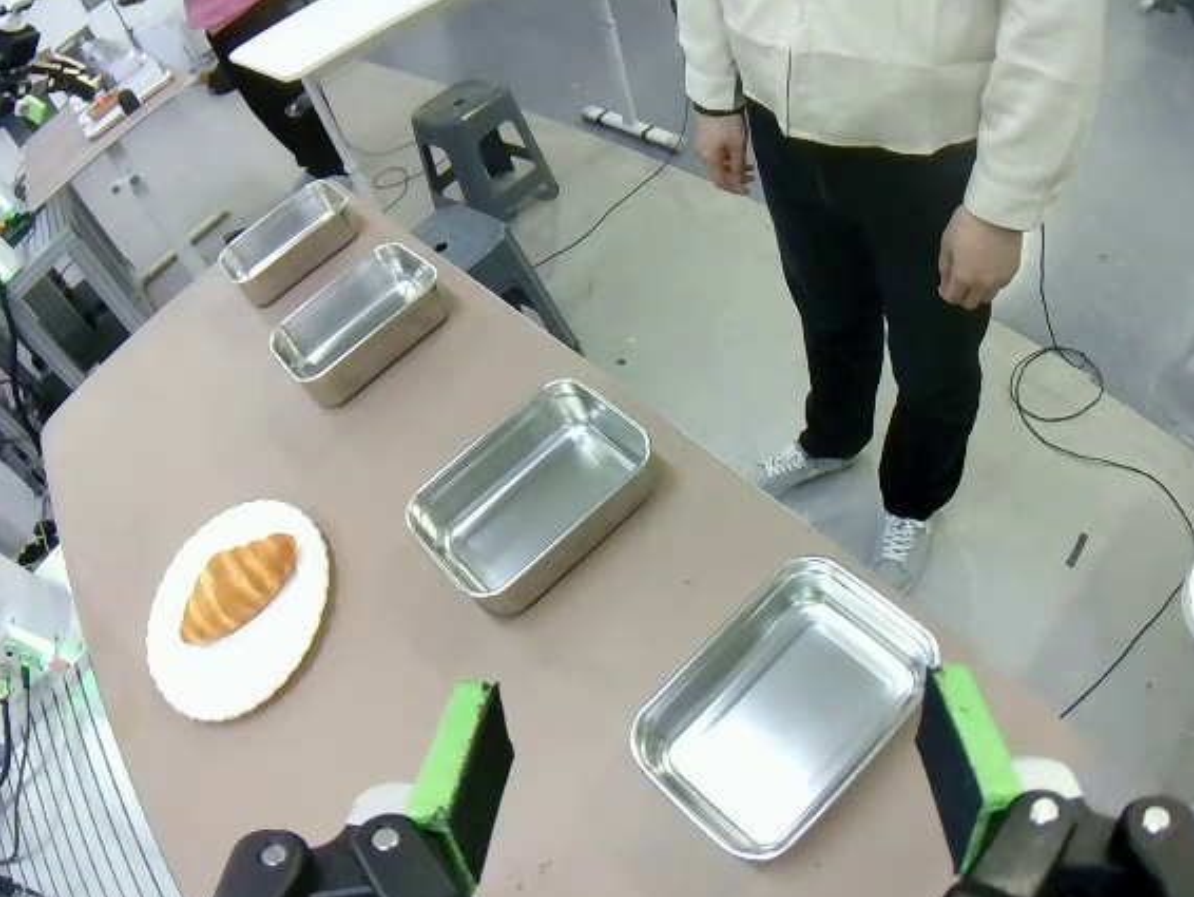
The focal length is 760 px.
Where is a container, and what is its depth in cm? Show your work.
Pixel: (538, 490)
Opposite edges: (445, 573), (622, 414)
Span in pixels = √((622 − 445)² + (573 − 414)²) = 238 px
Actual span ≈ 18.9 cm
Depth = focal length × actual span / span in pixels = 760 × 18.9 / 238 = 60.4 cm
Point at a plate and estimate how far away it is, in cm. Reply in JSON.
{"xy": [220, 680], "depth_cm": 57.6}
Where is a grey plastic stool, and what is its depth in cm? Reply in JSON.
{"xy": [458, 121], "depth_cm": 197.5}
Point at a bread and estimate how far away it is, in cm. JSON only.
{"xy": [239, 583], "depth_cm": 59.3}
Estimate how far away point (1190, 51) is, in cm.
243.9
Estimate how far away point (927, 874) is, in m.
0.425
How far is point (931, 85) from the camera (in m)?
0.648
